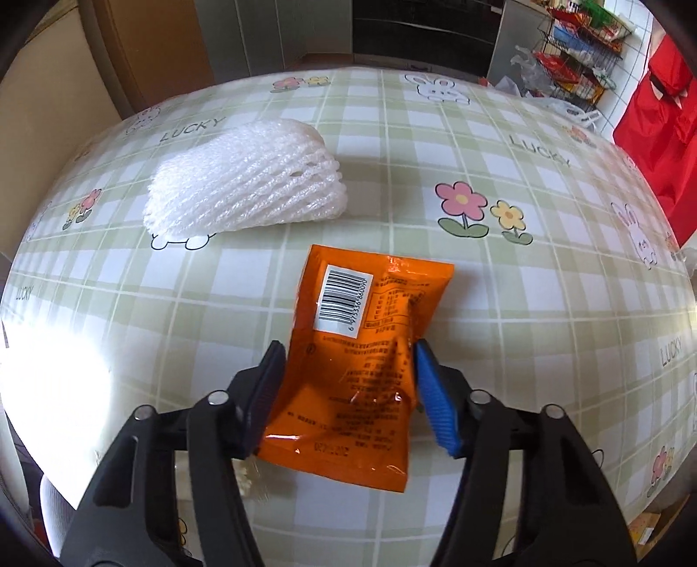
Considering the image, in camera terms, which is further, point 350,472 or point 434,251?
point 434,251

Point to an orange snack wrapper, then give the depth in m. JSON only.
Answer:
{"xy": [362, 349], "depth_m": 0.122}

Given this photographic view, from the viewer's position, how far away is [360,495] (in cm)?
9.9

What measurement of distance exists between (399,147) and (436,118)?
0.078 m

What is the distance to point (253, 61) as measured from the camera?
0.914 m

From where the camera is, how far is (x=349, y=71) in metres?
0.296

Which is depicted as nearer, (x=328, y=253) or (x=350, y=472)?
(x=350, y=472)

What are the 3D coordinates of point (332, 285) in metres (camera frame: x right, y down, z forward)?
(-0.009, 0.003, 0.139)

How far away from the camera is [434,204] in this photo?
0.176 meters

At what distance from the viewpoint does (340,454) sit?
9.9cm

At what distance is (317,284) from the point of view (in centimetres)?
14.0

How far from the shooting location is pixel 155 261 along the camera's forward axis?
159mm

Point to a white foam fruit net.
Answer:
[246, 183]

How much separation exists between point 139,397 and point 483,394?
183mm

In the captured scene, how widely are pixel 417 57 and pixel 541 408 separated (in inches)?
76.79

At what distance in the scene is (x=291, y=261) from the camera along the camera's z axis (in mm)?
156

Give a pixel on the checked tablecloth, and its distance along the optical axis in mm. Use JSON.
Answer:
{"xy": [523, 314], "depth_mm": 139}

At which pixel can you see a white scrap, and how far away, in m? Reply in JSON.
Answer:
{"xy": [246, 480], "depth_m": 0.093}

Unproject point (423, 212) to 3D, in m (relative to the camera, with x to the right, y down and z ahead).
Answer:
(0.050, -0.045, 0.173)

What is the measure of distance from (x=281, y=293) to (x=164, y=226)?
8.7cm

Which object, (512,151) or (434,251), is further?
(512,151)
